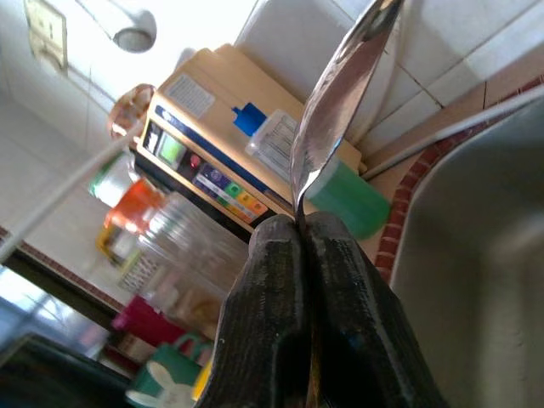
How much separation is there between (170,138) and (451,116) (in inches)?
13.20

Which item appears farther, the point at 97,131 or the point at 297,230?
the point at 97,131

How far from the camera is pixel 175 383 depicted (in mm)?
413

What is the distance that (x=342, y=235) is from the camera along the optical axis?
76 mm

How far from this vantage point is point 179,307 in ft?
1.50

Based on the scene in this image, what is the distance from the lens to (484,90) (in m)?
0.37

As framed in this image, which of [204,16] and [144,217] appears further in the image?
[204,16]

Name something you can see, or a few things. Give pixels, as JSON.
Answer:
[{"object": "polished metal spoon", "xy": [343, 101]}]

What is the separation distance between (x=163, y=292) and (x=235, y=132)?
24.2 cm

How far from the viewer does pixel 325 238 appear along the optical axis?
0.07 metres

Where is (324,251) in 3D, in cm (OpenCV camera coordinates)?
(1.1, 1.1, 7.1)

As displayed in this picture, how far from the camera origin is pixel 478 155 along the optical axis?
350 millimetres

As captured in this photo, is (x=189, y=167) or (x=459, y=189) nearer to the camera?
(x=459, y=189)

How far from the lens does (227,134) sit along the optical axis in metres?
0.38

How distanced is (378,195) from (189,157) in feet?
0.77

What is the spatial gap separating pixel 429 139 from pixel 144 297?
420 mm

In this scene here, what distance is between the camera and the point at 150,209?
410 mm

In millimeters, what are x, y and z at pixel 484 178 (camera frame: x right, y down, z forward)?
(227, -23, 358)
